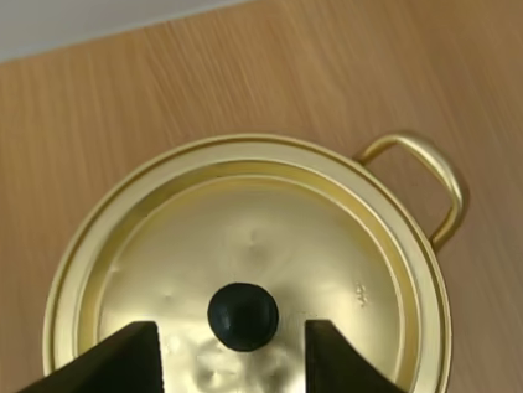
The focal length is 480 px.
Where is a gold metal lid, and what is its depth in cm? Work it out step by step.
Position in the image: (278, 213)
Opposite edges: (46, 323), (449, 323)
Size in the image = 449 − 46 = 403 px
Actual size ≈ 17.4 cm
Distance from the camera = focal length × actual size / size in the image = 480 × 17.4 / 403 = 20.7 cm
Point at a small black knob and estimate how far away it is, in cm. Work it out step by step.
Position in the image: (242, 310)
Opposite edges: (243, 283), (243, 351)
Size in the image = 351 − 283 = 68 px
Actual size ≈ 2.7 cm
Distance from the camera = focal length × actual size / size in the image = 480 × 2.7 / 68 = 19.1 cm
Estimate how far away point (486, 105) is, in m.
0.30
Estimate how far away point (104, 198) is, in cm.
21.8
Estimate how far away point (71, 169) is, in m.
0.30
